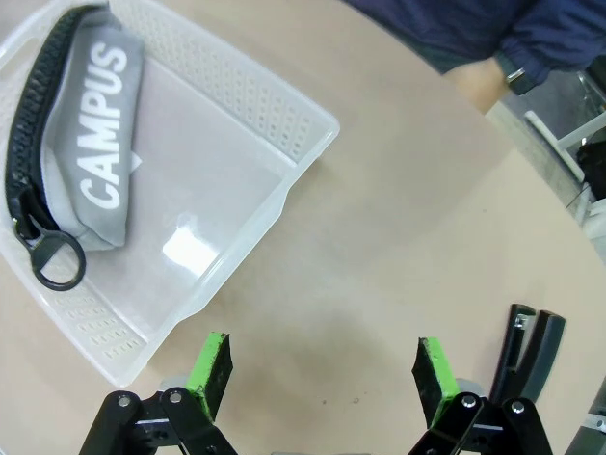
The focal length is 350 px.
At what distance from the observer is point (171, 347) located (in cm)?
24.8

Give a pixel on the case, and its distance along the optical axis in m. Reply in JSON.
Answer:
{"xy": [94, 142], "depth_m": 0.240}

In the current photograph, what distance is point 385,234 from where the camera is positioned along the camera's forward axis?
11.35 inches

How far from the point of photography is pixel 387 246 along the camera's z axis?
0.286 meters

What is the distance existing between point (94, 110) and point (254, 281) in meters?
0.195

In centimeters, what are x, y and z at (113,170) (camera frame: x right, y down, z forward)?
(-15.1, -4.6, 24.7)

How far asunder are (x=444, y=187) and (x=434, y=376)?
0.234 m

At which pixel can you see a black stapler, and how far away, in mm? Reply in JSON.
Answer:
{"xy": [528, 359], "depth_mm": 243}

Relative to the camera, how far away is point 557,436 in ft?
0.887

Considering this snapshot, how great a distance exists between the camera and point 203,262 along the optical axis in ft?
0.867

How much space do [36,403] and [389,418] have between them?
0.318m

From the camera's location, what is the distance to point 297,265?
10.78 inches

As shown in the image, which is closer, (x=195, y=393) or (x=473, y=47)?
(x=195, y=393)

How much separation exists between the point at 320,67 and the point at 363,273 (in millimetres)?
197

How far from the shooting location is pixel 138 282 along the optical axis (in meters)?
0.254

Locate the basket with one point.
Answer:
[235,258]

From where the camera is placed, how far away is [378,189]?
29.5 centimetres

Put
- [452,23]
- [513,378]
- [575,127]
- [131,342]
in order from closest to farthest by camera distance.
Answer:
[131,342] < [513,378] < [452,23] < [575,127]

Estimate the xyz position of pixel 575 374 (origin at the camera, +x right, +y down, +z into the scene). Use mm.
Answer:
(316, 167, 287)
